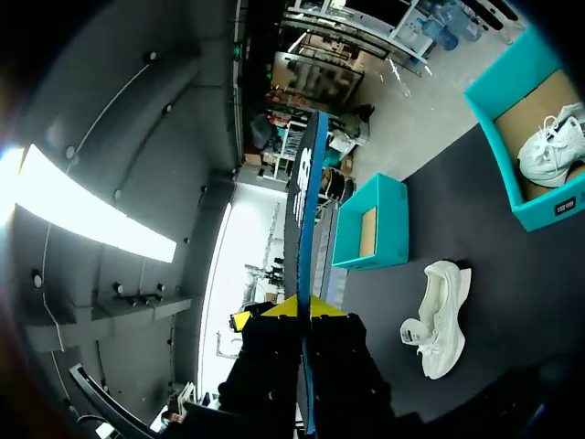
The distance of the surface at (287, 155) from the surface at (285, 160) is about 0.71 meters.
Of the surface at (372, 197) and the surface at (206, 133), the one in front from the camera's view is the surface at (372, 197).
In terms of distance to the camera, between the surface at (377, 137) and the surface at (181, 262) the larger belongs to the surface at (181, 262).
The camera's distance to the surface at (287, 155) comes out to 4.05 meters.
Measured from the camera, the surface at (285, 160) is 4.75 meters away.
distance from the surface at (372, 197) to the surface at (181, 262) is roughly 4.91 meters
